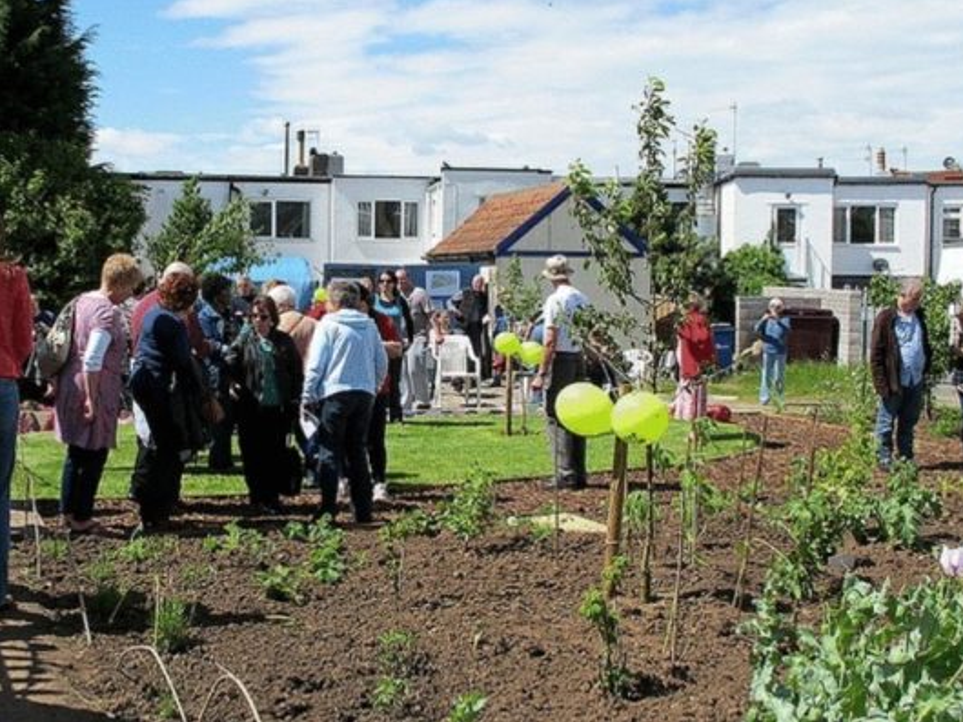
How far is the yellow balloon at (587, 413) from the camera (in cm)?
589.8
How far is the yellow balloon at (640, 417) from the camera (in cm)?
560.5
